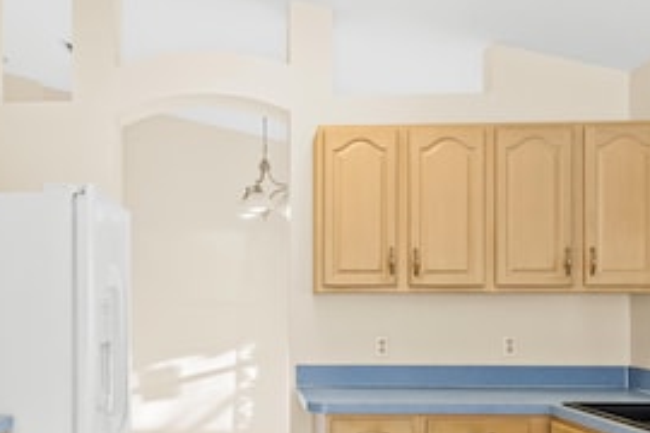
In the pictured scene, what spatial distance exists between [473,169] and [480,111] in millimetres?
422

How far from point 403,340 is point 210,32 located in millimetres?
2071

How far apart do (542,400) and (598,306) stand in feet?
2.43

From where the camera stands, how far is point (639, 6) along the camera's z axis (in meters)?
3.54

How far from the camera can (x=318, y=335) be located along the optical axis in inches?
159

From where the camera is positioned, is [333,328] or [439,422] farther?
[333,328]

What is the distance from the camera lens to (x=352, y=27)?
4.34m

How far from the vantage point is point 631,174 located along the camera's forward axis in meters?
3.91

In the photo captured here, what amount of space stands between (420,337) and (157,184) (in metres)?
3.84

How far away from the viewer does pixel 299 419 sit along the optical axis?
4.04m

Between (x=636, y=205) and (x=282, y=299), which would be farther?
(x=282, y=299)

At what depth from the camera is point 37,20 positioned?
5.37m

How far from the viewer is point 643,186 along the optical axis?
12.8 feet

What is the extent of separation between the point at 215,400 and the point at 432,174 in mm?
4053

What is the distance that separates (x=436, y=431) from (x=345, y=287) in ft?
2.46

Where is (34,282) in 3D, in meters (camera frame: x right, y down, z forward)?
(-1.04, 0.24, 2.96)

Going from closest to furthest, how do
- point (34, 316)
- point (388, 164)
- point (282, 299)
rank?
point (34, 316) → point (388, 164) → point (282, 299)

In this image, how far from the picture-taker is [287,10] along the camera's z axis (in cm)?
425

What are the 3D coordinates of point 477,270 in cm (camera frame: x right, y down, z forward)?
(64, 24, 384)

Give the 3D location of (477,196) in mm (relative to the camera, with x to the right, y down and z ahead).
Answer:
(642, -81, 3863)

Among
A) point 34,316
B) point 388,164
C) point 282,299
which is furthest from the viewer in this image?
point 282,299

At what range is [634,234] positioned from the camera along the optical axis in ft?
12.8
